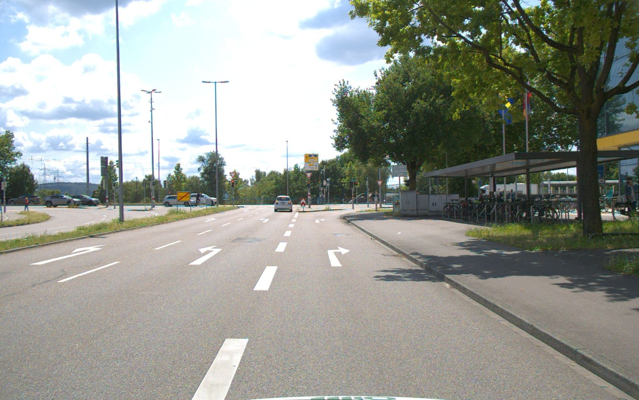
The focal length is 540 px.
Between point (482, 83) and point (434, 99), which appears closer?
point (482, 83)

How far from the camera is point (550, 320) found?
6366 mm

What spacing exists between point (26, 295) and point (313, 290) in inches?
174

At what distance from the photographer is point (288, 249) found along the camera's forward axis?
15.7m

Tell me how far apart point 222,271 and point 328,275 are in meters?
2.20

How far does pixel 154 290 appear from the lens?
8600 millimetres

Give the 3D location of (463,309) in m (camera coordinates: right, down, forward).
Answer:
(1.91, 1.49, 7.43)

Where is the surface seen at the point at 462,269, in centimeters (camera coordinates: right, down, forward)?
(276, 138, 1076)

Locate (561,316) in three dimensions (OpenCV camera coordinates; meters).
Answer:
(2.86, 1.37, 6.49)

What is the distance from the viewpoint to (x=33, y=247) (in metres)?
15.4

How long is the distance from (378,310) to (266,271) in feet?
13.6

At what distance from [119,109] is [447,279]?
20.5m

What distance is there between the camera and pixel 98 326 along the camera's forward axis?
6251mm

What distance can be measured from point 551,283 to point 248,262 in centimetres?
672

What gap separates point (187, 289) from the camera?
884 cm

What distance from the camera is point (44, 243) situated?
53.6 ft

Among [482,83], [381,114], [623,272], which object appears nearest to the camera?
[623,272]

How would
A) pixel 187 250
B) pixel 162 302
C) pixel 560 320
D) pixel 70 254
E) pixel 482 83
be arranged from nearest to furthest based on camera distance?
1. pixel 560 320
2. pixel 162 302
3. pixel 70 254
4. pixel 187 250
5. pixel 482 83

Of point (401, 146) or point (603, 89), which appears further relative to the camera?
point (401, 146)

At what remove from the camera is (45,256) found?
13355 millimetres

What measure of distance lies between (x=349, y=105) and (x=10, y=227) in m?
25.4

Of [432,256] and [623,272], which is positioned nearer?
[623,272]

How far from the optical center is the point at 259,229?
24.7 m
